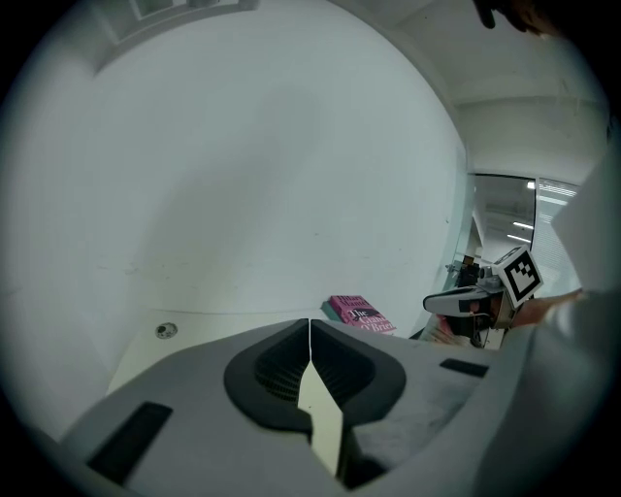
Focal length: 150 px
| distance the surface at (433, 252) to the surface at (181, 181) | 160.4 centimetres |
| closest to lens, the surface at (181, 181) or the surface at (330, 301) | the surface at (181, 181) |
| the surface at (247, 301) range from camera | 47.2 centimetres |
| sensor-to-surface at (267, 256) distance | 46.5 centimetres |
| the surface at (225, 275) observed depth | 42.0 centimetres |
